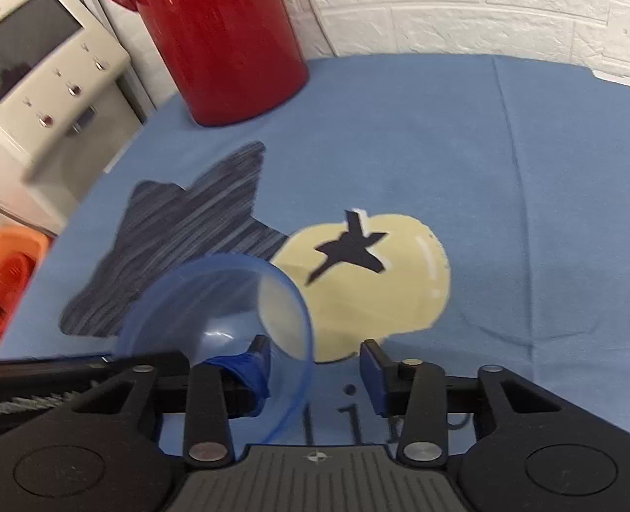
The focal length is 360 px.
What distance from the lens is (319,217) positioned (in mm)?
232

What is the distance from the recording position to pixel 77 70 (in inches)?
13.87

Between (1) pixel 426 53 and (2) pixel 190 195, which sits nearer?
(2) pixel 190 195

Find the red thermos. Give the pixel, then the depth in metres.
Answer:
(221,25), 0.284 metres

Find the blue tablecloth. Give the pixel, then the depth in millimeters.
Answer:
(540,211), 190 millimeters

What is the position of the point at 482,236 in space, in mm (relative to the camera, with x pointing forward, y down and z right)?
(192, -11, 95)

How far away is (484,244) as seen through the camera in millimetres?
188

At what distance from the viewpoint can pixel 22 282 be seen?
1.619ft

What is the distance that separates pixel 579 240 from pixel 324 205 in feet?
0.531

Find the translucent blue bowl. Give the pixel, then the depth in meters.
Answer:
(216, 324), 0.176 meters

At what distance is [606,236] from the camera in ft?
0.544

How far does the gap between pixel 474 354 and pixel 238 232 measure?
0.545 feet

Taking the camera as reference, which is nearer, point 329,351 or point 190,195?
point 329,351

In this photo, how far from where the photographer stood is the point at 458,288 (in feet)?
0.582

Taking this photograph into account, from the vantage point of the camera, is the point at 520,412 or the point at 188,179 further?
the point at 188,179

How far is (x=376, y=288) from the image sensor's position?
0.191 metres

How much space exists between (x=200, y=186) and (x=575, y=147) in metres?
0.297

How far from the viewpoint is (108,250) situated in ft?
0.903

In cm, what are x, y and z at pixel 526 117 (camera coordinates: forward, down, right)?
(24.0, -11.0, 16.8)

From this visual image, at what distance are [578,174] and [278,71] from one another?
0.927 feet
